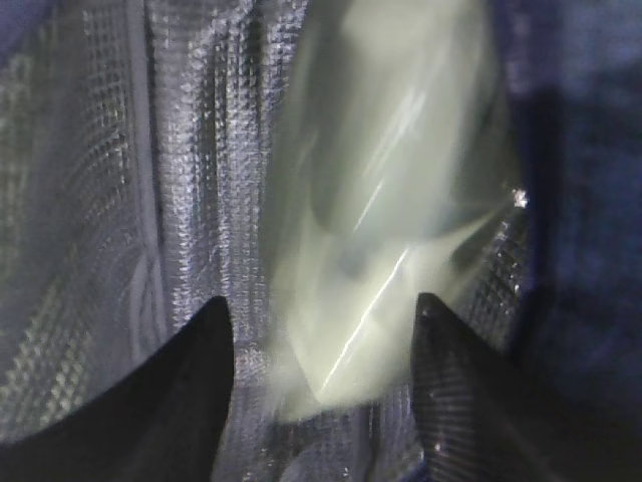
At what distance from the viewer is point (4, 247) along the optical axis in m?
0.210

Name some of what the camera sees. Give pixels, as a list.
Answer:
- pale green lunch box (382, 200)

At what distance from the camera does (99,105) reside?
0.658 feet

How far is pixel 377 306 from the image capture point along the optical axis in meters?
0.196

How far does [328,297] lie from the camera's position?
0.656 ft

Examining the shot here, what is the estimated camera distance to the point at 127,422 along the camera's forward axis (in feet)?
0.224

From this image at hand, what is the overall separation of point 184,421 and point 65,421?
0.056 ft

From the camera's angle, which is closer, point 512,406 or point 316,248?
point 512,406

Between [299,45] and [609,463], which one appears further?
[299,45]

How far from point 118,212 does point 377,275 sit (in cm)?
11.2

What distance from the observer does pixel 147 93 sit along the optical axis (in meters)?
0.194

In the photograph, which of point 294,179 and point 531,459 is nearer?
point 531,459

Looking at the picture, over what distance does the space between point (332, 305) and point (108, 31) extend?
0.138m

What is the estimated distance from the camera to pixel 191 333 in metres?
0.096

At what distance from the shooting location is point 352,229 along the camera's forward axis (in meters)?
0.194

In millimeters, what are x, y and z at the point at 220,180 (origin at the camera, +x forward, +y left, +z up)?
(196, 41, 17)

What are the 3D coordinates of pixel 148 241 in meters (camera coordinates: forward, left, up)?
(0.208, 0.073, -0.008)

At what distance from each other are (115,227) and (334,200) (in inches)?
3.75
